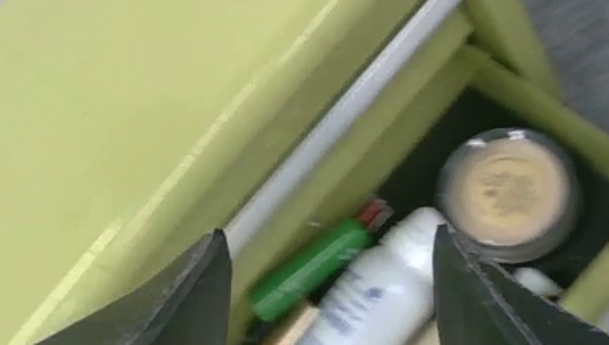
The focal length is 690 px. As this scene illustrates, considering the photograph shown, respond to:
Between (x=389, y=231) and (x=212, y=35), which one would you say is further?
(x=389, y=231)

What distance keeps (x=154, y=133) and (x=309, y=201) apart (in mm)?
91

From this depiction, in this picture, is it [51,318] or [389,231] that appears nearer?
[51,318]

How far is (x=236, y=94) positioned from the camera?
23.3 cm

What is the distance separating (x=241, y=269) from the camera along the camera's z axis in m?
0.306

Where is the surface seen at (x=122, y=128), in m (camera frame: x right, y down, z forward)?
(-0.065, -0.016, 0.248)

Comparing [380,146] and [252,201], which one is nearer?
[252,201]

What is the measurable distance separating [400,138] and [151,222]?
15.9cm

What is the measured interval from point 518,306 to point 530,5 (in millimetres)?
340

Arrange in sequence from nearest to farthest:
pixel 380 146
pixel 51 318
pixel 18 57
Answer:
pixel 51 318
pixel 18 57
pixel 380 146

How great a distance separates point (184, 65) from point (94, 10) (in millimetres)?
55

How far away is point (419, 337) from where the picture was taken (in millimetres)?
308

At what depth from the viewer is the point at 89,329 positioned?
0.305 feet

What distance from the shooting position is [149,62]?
25.2 centimetres

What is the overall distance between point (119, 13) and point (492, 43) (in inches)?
6.41

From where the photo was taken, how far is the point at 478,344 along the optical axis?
9.8cm

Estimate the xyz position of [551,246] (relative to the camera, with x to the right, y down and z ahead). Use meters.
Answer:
(0.113, 0.034, 0.306)

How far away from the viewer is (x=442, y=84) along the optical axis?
34.4 centimetres

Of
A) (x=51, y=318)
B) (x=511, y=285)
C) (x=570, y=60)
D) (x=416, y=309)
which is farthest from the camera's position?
(x=570, y=60)

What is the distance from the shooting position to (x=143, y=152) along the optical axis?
0.791 feet

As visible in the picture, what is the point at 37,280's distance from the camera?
0.794ft

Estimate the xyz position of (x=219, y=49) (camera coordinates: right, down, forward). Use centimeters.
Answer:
(-3.0, -4.3, 24.2)

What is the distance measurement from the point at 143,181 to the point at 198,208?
0.82 inches
